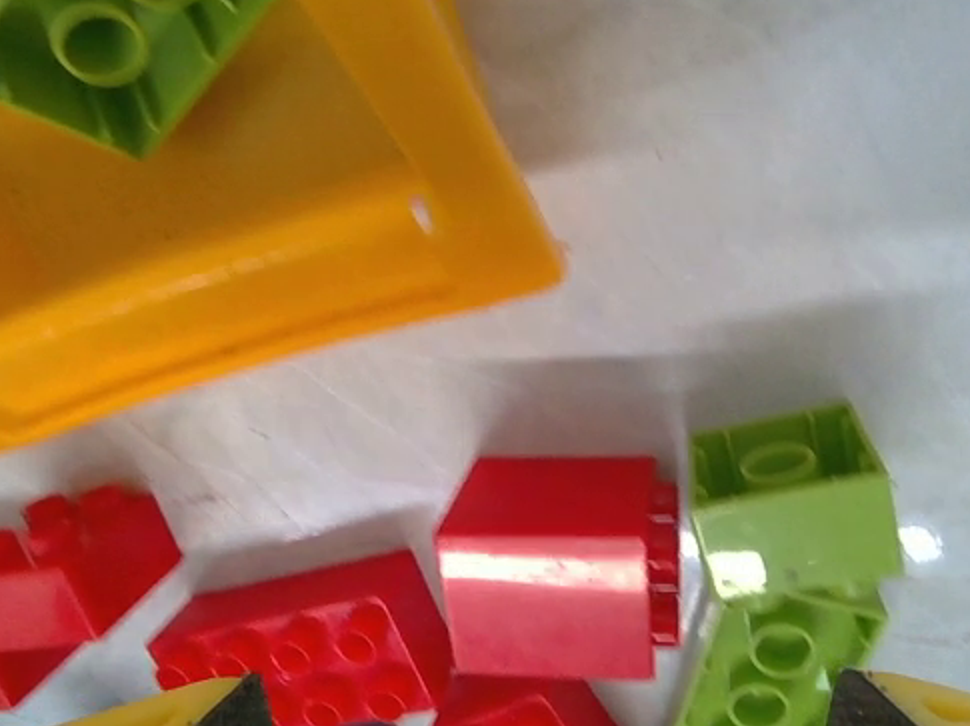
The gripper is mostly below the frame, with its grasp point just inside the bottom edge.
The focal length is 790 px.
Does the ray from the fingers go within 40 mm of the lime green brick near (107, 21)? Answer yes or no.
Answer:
No.
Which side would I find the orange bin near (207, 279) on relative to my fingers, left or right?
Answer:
Left.
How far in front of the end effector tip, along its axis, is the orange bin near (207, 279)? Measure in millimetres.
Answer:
42 mm.
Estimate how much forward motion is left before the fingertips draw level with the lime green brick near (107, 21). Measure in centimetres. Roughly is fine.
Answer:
7 cm.
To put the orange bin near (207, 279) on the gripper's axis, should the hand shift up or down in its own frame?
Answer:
Up.
